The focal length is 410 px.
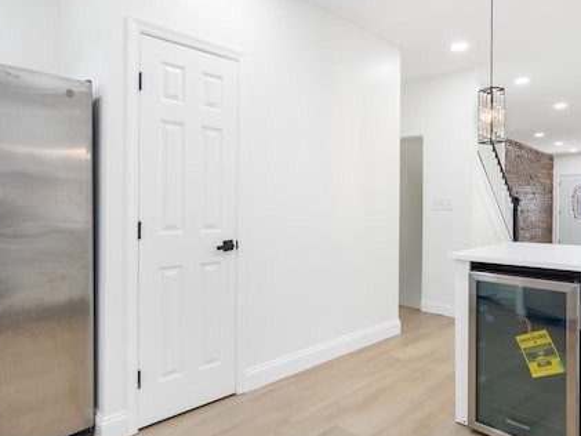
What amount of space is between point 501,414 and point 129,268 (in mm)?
2104

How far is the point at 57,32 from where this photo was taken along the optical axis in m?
2.68

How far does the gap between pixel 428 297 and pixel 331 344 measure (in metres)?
1.96

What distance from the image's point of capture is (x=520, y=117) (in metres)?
7.48

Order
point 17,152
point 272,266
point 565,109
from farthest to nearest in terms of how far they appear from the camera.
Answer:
point 565,109 → point 272,266 → point 17,152

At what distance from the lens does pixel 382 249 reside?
3812 millimetres

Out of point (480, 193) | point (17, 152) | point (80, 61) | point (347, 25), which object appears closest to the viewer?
point (17, 152)

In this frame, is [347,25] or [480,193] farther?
[480,193]

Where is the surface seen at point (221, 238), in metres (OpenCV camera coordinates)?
(-0.44, 0.13, 2.57)

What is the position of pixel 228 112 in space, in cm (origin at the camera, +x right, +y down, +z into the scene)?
(-40, -68, 258)

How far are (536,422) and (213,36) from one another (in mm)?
2773

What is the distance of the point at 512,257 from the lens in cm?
212

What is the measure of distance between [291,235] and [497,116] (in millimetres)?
1620

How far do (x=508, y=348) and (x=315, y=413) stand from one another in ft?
3.75

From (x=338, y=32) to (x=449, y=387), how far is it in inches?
112

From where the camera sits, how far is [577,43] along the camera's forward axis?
4.07 m

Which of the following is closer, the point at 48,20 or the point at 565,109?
the point at 48,20

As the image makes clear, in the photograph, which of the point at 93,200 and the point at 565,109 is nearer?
the point at 93,200

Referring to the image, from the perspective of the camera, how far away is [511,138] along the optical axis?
951 cm

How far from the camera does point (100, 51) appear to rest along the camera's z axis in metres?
2.15

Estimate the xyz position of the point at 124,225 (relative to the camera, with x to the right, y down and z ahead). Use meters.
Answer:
(-0.88, 0.04, 2.15)

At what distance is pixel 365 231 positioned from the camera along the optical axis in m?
3.63

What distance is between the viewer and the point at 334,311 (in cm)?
335
